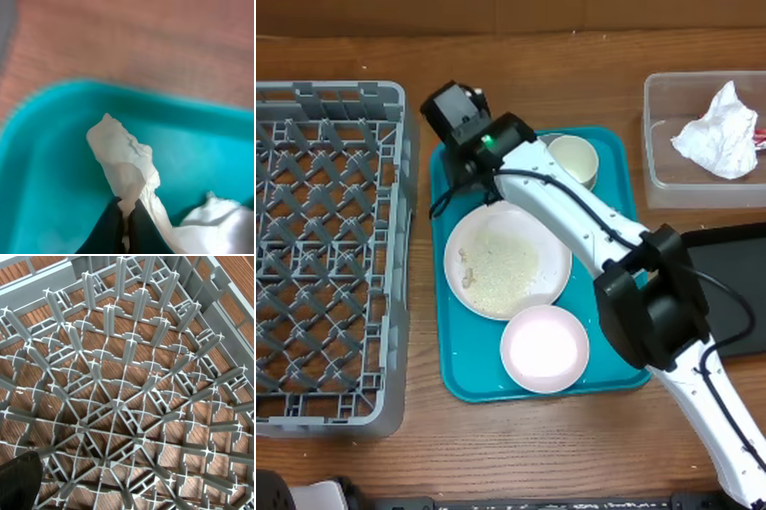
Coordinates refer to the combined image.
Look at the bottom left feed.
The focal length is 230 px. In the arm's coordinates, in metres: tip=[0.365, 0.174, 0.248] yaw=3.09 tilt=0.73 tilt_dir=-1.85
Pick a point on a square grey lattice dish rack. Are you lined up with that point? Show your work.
Square grey lattice dish rack: at (137, 397)
Spot straight below the gripper: (117, 448)
Error right in the image ≈ 0.026 m
Error up in the image ≈ 0.074 m
Image right, in the arm's axes = (cos(yaw), sin(yaw)) = (cos(3.09), sin(3.09)) = (-0.999, 0.052)
Image up, in the arm's axes = (-sin(yaw), cos(yaw)) = (-0.052, -0.999)
Move = error right × image right + error up × image up = 0.026 × (-0.999, 0.052) + 0.074 × (-0.052, -0.999) = (-0.030, -0.073) m
New position = tip + move = (0.365, 0.174) + (-0.030, -0.073) = (0.335, 0.101) m
Distance to move = √((-0.030)² + (-0.073)²) = 0.079 m
Lined up (within 0.02 m)? 0.079 ≥ 0.02, so no
